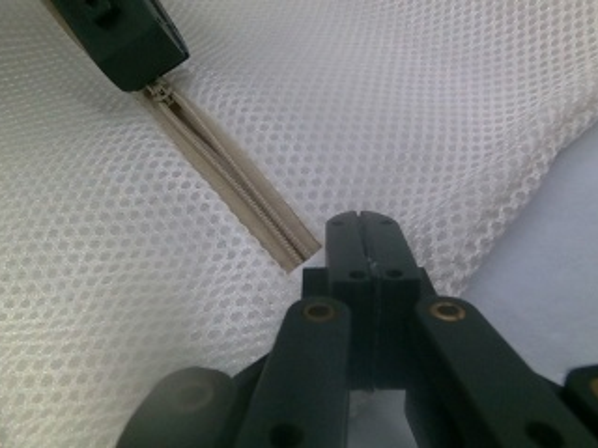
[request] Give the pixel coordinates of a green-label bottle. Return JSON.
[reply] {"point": null}
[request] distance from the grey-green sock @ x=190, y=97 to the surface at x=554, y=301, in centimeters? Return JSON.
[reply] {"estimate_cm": null}
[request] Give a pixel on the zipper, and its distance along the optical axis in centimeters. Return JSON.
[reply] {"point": [227, 168], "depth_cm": 12.4}
